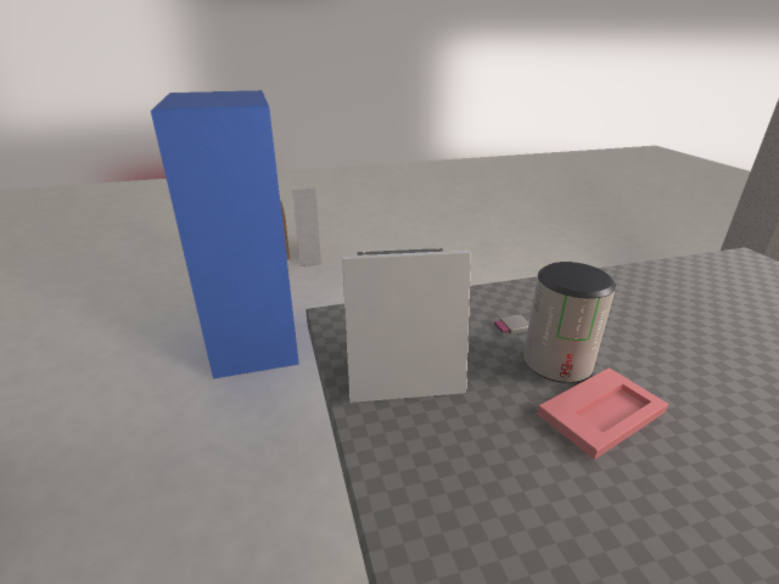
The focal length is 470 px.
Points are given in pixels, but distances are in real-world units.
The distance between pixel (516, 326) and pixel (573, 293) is 5 inches.
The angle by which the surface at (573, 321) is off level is 90 deg.
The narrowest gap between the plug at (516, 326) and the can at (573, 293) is 1 inch.
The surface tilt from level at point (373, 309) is 79 deg.
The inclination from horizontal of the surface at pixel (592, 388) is 0 deg.
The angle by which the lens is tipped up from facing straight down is 61 deg.
